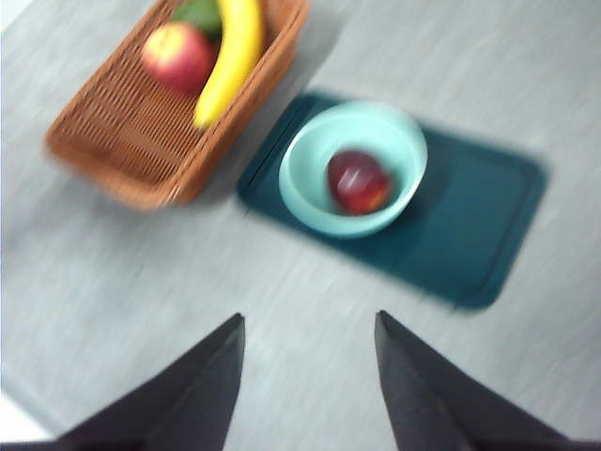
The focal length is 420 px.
**Question:** From this vantage point, how far off is the point at (426, 24)? Answer in cm. Roughly is fine. Tell me briefly.
**Answer:** Depth: 48 cm.

**Question:** Which is nearer in depth, the point at (19, 424) or the point at (383, 20)? Tell me briefly.
**Answer:** The nearer one is the point at (19, 424).

**Question:** From the point at (426, 24), how far is the point at (317, 209)? Answer in cm. Roughly is fine. Tell me briefly.
**Answer:** The distance is about 27 cm.

**Question:** What's the distance from my viewpoint to the point at (100, 435)? Answer in cm. Roughly is fine. Tell me briefly.
**Answer:** The camera is 7 cm from the point at (100, 435).

**Question:** From the point at (19, 424), how far is the point at (464, 113)? Answer in cm. Roughly is fine. Tell me briefly.
**Answer:** The distance is about 52 cm.

